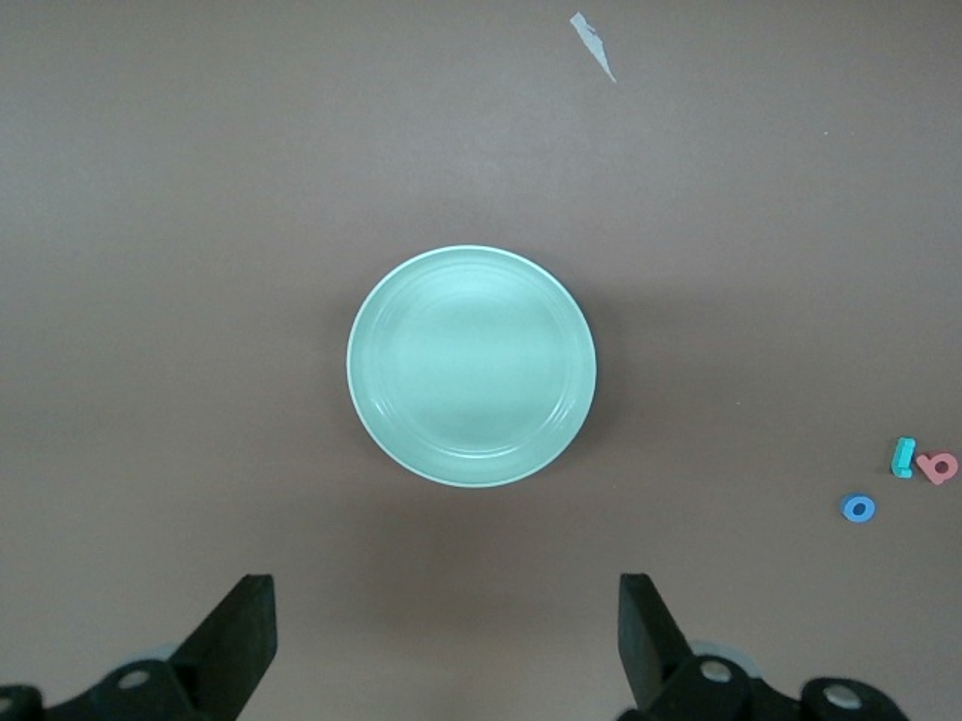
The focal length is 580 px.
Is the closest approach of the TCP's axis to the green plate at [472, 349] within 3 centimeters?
No.
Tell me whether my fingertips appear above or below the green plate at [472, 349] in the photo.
In the photo, the fingertips are below the green plate at [472, 349].
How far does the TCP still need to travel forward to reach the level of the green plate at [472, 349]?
Close to 319 millimeters.
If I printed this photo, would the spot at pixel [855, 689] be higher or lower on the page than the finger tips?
The spot at pixel [855, 689] is lower in the photo.
